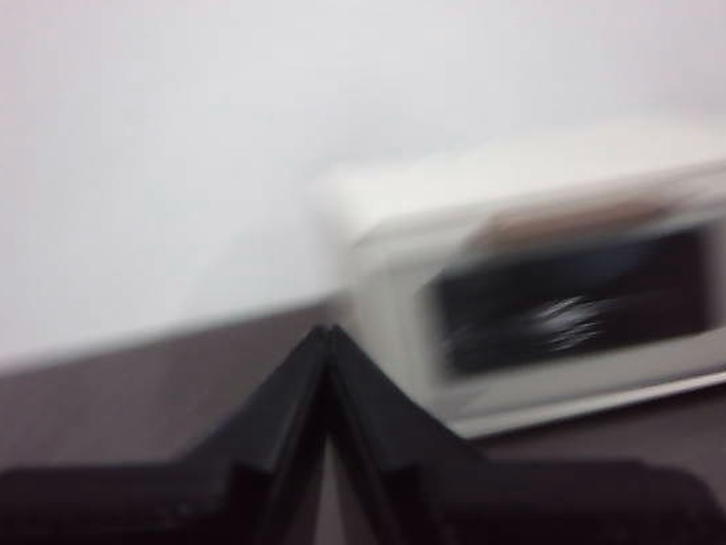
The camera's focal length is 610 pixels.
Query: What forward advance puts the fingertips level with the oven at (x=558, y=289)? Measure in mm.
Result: 290
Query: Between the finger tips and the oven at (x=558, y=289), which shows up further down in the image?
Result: the finger tips
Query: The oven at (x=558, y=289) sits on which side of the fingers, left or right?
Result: right
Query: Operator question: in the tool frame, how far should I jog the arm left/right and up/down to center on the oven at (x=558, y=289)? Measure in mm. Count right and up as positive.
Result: 166, -128
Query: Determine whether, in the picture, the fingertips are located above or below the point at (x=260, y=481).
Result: above
